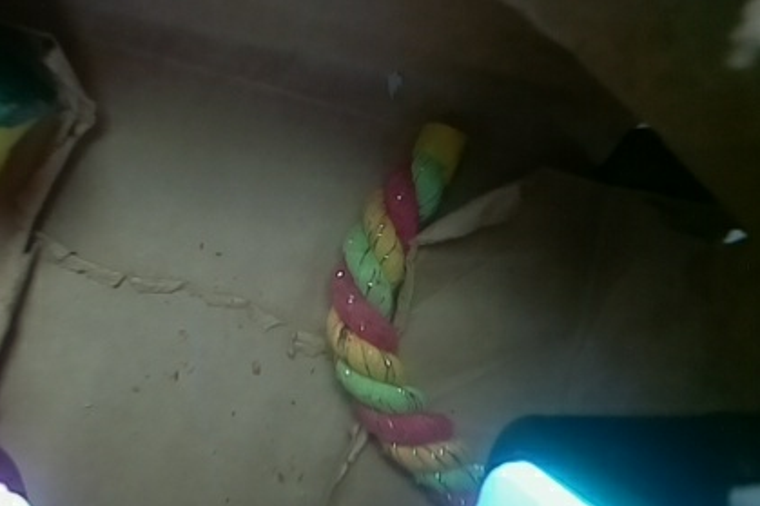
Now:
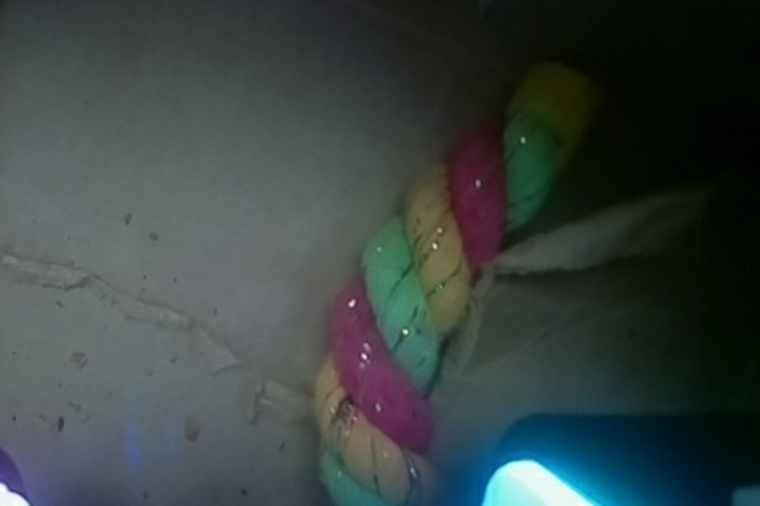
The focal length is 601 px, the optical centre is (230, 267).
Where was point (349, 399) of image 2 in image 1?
[346, 327]
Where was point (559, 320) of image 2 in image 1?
[465, 269]
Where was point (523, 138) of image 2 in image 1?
[421, 168]
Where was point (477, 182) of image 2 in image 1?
[399, 196]
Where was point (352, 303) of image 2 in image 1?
[340, 274]
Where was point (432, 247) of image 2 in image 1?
[379, 235]
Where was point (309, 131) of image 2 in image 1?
[300, 180]
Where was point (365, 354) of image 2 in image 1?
[351, 300]
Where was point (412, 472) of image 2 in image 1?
[387, 362]
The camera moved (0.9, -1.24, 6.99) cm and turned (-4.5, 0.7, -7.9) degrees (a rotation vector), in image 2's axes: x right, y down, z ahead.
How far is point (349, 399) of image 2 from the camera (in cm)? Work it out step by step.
Match in image 1: (346, 327)
Lens distortion: small
Without the rotation = (346, 327) rotated by (4.5, -0.7, 7.9) degrees = (332, 294)
Shift in y = 294 - 399 = -105 px
Pixels from centre = 294 - 267 = 27 px
Depth = (focal length * move down - pixels from centre * move ahead) / shift = (601 * (-1.24) - 27 * 6.99) / (-105) = (-745.24 - 188.73) / (-105) = -933.97 / (-105) = 8.9 cm
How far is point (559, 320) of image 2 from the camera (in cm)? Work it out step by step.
Match in image 1: (465, 269)
Lens distortion: too large to triangulate
Depth ≈ 10.0 cm
